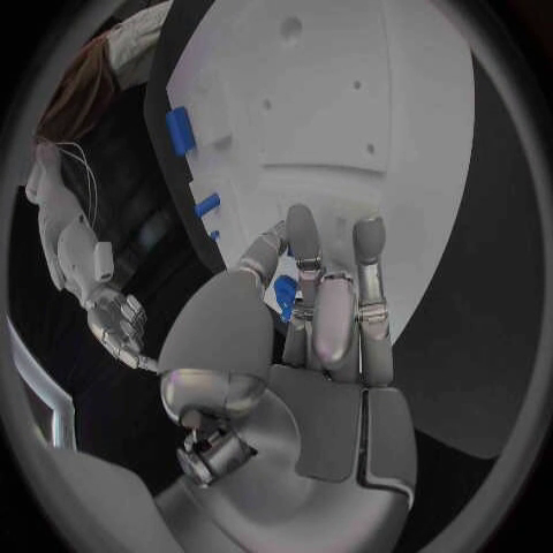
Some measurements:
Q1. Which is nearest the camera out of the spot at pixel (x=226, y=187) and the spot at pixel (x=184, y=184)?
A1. the spot at pixel (x=226, y=187)

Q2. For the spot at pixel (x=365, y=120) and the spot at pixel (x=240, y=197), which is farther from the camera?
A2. the spot at pixel (x=240, y=197)

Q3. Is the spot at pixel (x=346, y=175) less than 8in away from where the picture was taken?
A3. yes

